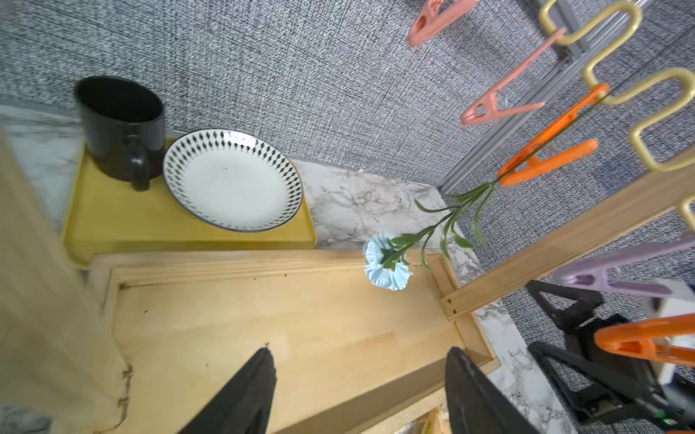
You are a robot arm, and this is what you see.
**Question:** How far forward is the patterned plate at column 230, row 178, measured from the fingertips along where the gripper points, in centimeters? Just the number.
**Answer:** 33.6

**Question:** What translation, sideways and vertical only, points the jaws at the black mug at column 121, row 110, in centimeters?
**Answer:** 30.6 left, then 6.6 up

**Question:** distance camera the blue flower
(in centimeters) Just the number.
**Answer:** 30.5

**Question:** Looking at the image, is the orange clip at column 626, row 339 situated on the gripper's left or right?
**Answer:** right

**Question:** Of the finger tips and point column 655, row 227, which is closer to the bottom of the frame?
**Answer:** the finger tips

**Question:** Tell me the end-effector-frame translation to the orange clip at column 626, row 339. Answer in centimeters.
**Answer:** 24.0 right, then 9.5 down, then 8.3 forward

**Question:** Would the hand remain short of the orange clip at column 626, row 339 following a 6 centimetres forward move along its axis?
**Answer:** yes

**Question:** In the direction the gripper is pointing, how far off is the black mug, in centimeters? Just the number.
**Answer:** 28.3

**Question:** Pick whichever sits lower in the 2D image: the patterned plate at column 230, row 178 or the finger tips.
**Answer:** the finger tips

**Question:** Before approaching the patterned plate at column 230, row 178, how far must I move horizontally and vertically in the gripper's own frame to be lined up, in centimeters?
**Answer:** 21.2 left, then 3.7 down

